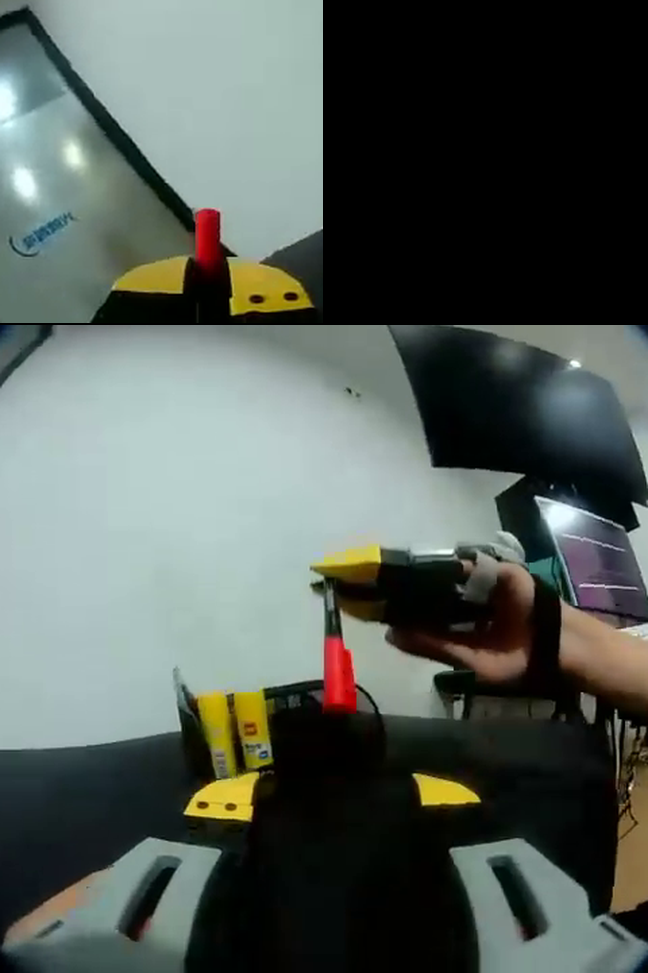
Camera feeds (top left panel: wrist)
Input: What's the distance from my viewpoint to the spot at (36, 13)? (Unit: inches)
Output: Estimated at 54.0 inches.
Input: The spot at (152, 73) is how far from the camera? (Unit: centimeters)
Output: It's roughly 90.2 centimeters from the lens.
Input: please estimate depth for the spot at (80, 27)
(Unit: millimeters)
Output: Looks like 1094 millimeters.
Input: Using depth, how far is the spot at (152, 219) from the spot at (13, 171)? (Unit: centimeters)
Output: 52.5 centimeters
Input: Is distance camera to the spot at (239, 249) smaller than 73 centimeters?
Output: no
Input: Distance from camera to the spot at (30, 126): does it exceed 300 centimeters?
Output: no
